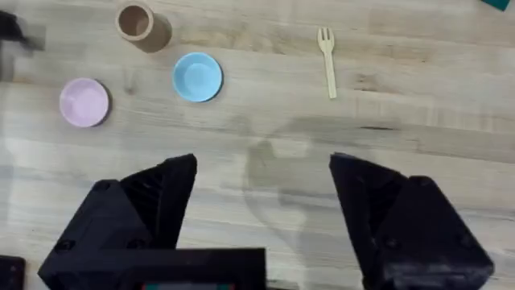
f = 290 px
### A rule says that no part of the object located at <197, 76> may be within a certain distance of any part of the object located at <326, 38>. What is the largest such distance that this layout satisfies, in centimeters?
16.0

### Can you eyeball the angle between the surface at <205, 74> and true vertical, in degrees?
85

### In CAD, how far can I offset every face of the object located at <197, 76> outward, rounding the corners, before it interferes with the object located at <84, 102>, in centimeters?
10.7

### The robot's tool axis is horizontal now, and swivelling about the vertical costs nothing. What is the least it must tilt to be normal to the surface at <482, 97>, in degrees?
90

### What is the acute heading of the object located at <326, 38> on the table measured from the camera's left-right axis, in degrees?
87

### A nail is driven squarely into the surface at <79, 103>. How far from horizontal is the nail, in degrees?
88

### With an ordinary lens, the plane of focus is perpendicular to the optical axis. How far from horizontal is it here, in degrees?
3

